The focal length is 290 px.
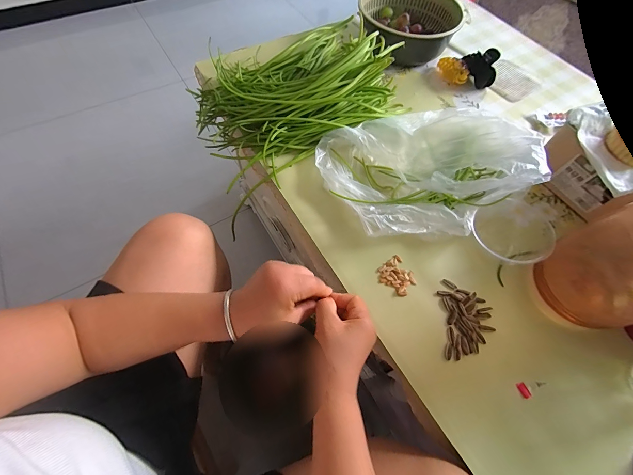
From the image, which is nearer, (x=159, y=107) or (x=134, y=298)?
(x=134, y=298)

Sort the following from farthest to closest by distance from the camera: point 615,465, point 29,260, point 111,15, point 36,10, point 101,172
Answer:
point 111,15, point 36,10, point 101,172, point 29,260, point 615,465

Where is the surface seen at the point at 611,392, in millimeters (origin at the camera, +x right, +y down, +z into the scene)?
(367, 192, 361)

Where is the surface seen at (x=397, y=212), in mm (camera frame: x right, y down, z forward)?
(116, -35, 413)

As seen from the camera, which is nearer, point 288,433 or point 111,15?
point 288,433

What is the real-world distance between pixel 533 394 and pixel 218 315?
390 millimetres

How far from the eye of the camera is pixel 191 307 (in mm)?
336

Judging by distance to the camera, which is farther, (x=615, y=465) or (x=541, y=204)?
(x=541, y=204)

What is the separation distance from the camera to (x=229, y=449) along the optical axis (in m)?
0.767

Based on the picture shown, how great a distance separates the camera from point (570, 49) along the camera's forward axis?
1021 millimetres

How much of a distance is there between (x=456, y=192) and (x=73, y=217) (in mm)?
1417

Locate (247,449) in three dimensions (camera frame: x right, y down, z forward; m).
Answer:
(-0.180, 0.554, 0.760)

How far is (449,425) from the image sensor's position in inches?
13.20

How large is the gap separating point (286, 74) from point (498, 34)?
24.39 inches

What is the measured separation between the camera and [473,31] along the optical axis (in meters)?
0.767

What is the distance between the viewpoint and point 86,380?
13.87 inches

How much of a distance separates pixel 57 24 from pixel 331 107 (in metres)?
1.871

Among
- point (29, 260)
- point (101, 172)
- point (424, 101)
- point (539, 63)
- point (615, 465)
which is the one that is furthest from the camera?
point (101, 172)

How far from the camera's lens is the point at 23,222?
1.135 m

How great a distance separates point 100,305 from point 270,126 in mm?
349

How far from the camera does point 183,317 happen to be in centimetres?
33.0

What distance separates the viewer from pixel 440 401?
34.3cm

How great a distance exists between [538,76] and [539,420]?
2.380 ft
